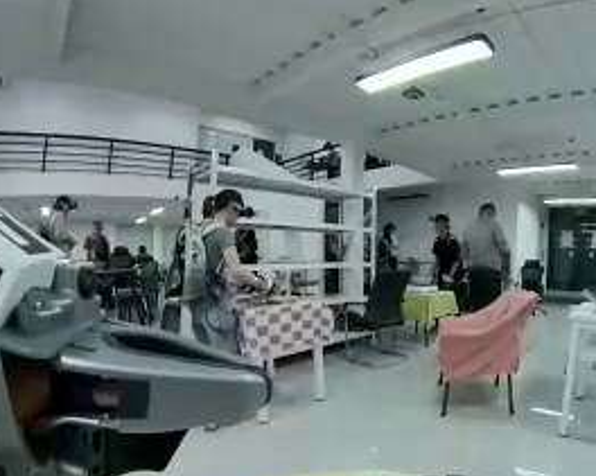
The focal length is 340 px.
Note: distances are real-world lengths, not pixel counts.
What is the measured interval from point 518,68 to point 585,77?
2.193ft

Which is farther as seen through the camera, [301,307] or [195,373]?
[301,307]

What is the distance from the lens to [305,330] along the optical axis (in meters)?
2.388

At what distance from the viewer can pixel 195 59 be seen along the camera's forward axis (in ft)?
10.865

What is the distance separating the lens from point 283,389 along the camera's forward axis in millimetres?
2776

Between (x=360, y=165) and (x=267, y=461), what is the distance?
12.768ft

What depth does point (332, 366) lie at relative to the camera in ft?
10.732

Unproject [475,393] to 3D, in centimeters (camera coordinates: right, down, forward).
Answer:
(131.3, 121.3, 219.7)

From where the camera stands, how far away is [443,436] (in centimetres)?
167.6

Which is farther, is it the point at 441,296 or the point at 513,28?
the point at 441,296

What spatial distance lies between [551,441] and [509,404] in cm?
55.7

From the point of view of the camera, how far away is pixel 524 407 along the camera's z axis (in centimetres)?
180.9

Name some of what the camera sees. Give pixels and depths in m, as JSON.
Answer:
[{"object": "pink chair", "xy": [486, 339], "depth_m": 1.839}]

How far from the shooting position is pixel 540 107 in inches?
119.02

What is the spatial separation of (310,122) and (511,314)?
3.369m

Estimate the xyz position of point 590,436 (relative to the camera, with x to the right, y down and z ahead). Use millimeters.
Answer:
(1649, 1168, 1251)

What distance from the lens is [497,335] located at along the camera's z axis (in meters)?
1.817

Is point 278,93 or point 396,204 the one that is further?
point 396,204
